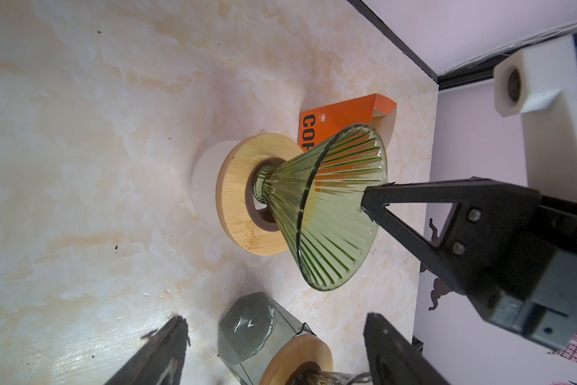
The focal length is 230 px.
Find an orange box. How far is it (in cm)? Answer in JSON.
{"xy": [371, 109], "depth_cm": 25.6}
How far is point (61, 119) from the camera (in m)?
0.188
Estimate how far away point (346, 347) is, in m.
0.462
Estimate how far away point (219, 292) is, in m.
0.286
